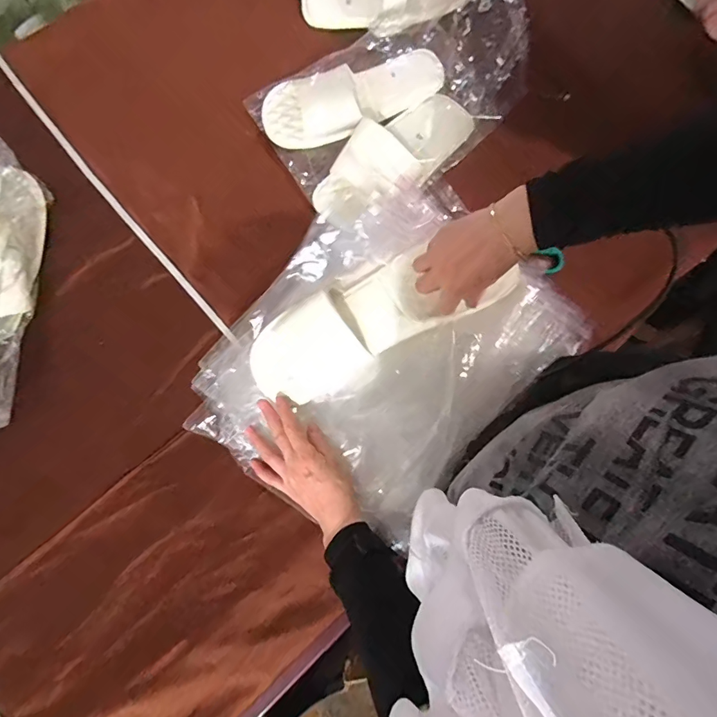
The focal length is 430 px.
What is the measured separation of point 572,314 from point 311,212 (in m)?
0.391

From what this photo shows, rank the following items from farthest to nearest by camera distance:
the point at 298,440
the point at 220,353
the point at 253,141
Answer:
the point at 253,141 → the point at 220,353 → the point at 298,440

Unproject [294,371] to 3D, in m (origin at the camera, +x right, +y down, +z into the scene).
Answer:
(-0.081, 0.017, 0.558)

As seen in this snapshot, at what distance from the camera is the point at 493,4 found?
0.566m

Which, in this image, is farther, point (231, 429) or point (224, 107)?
point (224, 107)

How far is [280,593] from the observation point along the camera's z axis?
502 millimetres

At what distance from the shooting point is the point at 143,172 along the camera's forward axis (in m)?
0.654

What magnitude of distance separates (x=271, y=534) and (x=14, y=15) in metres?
1.042

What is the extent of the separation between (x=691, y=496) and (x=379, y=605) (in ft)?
1.029

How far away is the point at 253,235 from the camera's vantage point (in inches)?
25.31

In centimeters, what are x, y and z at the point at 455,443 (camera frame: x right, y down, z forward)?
(11.8, 10.3, 52.5)

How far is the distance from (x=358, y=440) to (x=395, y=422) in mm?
51

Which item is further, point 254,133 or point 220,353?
point 254,133

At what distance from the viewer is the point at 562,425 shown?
0.315 m

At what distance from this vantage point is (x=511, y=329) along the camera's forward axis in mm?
555

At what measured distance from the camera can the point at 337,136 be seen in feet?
2.136

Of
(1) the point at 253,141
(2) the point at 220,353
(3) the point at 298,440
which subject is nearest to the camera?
(3) the point at 298,440

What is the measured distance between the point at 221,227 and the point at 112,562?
46.3cm

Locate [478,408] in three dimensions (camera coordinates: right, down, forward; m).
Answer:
(0.149, 0.062, 0.535)

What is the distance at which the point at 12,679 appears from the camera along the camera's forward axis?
19.50 inches

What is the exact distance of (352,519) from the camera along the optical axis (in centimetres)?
48.0

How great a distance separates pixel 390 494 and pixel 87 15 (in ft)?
2.862
